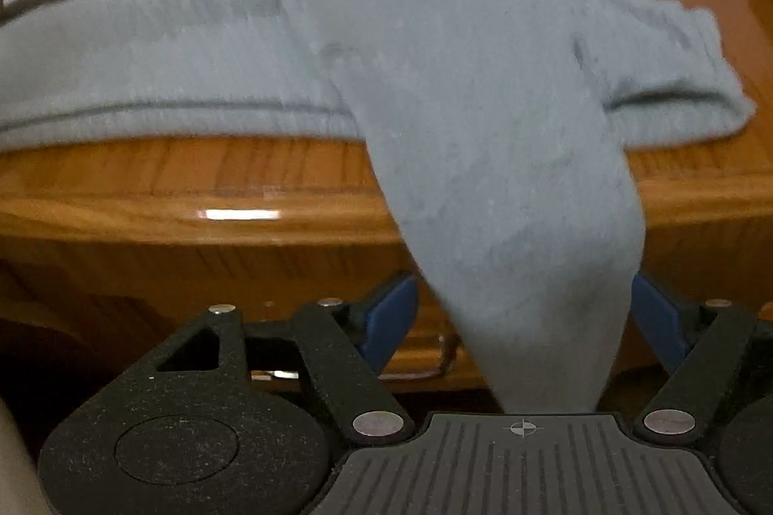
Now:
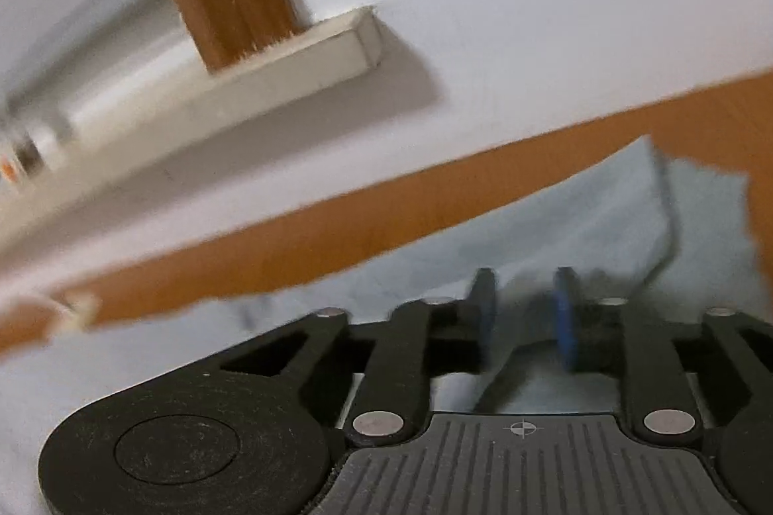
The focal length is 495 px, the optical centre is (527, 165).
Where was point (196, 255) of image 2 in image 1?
out of view
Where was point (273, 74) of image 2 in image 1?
out of view
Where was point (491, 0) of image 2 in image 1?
out of view
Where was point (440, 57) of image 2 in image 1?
out of view
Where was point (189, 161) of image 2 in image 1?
out of view
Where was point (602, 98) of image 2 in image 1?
out of view
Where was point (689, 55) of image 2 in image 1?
out of view
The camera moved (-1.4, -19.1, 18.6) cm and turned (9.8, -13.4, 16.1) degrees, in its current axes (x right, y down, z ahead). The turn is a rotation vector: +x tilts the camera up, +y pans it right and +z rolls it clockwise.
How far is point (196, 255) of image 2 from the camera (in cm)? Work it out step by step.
Same point in image 1: out of view, so can't triangulate
Depth by eye ≈ 34.3 cm
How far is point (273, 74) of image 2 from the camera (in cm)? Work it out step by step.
Same point in image 1: out of view, so can't triangulate
Depth by eye ≈ 24.4 cm
